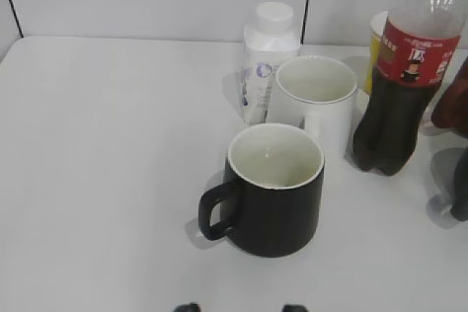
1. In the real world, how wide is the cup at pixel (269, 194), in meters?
0.082 meters
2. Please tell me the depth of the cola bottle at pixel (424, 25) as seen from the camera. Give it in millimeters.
390 millimeters
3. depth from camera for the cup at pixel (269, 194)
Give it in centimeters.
36.9 centimeters
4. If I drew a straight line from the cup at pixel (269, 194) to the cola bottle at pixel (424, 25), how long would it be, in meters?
0.185 meters
